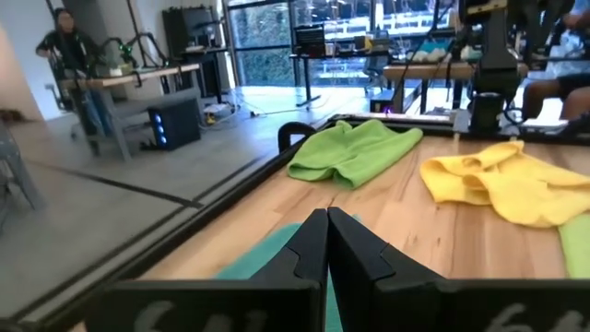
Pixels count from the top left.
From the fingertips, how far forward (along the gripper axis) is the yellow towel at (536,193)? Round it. 29 cm
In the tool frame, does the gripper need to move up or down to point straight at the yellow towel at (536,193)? down
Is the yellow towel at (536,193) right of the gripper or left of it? right
